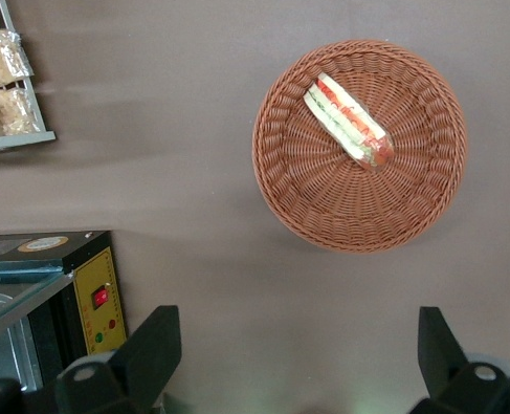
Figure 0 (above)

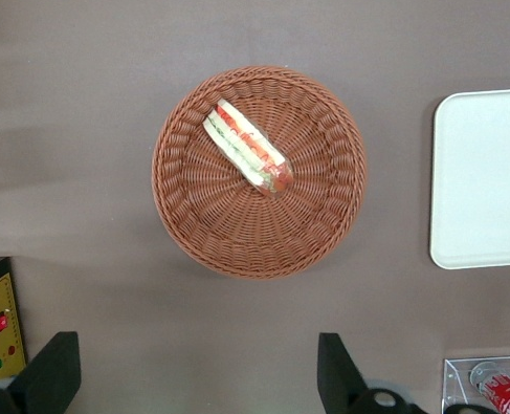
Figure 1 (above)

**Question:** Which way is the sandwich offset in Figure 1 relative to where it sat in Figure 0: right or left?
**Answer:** left

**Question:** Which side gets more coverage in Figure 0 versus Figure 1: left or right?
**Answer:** left

